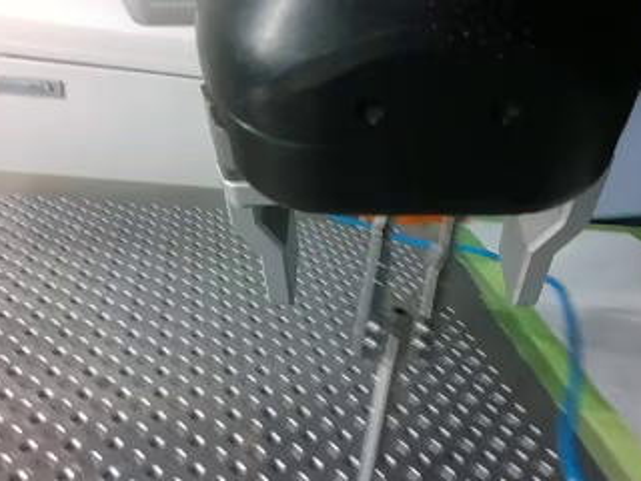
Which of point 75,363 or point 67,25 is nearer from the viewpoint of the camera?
point 75,363

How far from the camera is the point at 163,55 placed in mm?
1061

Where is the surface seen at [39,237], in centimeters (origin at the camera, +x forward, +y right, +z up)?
(51.2, -22.8, 0.2)

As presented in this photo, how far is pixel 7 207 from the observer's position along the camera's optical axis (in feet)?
1.816

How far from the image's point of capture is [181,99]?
1063 mm

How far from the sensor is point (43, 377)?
0.354m

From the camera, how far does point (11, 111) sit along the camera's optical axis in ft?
3.383

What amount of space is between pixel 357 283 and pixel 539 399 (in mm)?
179

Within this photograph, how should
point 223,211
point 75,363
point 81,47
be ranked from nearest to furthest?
point 75,363
point 223,211
point 81,47

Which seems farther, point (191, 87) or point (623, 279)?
point (191, 87)

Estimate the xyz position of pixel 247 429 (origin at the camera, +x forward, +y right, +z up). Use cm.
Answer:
(33.5, -4.0, -10.4)

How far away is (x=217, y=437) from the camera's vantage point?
32.6 cm

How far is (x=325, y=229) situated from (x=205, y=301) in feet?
0.623

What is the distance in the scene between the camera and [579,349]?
467 mm

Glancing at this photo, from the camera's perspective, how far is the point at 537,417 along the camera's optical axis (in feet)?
1.233

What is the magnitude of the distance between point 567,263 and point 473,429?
1.096 feet

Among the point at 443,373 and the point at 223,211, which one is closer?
the point at 443,373

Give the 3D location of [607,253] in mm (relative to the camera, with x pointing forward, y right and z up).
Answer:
(681, 329, -15)

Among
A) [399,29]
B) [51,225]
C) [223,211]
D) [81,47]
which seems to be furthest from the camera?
[81,47]

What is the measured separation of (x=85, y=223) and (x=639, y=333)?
1.621 feet

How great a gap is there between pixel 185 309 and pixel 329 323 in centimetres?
10.4

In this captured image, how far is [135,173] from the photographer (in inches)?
43.45

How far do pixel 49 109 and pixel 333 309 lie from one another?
778 millimetres
